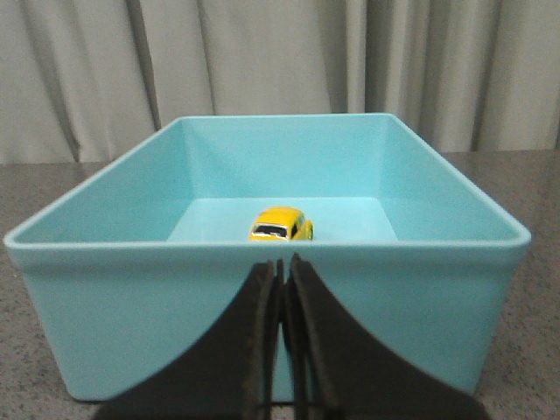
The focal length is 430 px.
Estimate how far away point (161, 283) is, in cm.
19.8
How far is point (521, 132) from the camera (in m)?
0.69
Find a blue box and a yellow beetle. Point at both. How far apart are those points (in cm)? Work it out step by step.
Blue box: pixel (136, 258), depth ≈ 19.3 cm
Yellow beetle: pixel (281, 222), depth ≈ 35.4 cm
Gap in the image plane ≈ 6.5 cm
Depth gap = 35.4 - 19.3 = 16.1 cm
Distance = √(gap in the image plane² + depth gap²) = √(6.5² + 16.1²) = 17.4 cm
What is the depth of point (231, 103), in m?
0.68
